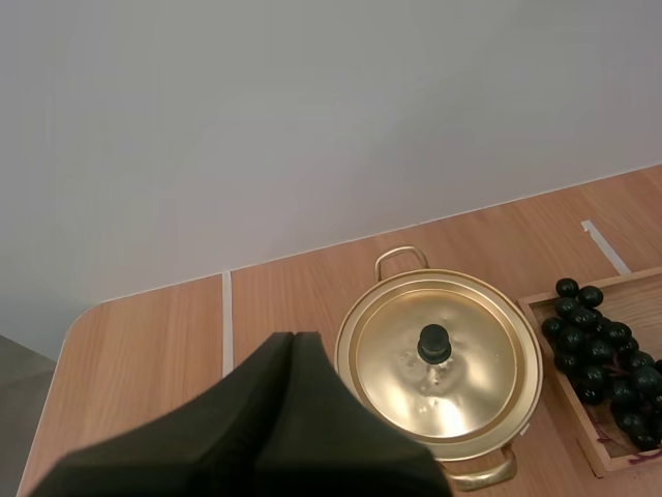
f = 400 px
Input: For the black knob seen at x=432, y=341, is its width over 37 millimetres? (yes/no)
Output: no
